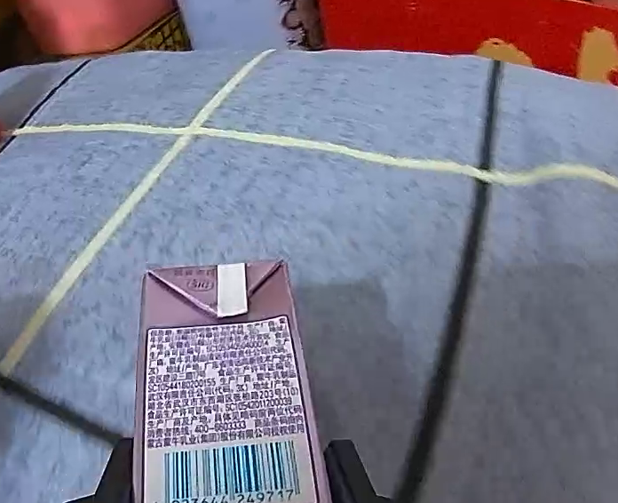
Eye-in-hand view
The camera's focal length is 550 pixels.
With pixel (447, 250) set to zero depth, pixel (166, 185) sits at 53 millimetres.
With pixel (352, 201) set to zero depth, pixel (150, 47) sits at 510 millimetres.
With pixel (58, 450) set to zero depth, pixel (480, 213) sits at 58 millimetres.
The distance from the camera to pixel (48, 299) is 213 millimetres.
Between pixel (166, 185) and pixel (480, 213), the distance is 146 millimetres.
A string stretched from pixel (48, 299) to pixel (150, 47) would measure 632 millimetres.
The estimated distance from pixel (447, 250) to pixel (58, 450) is 159 millimetres.
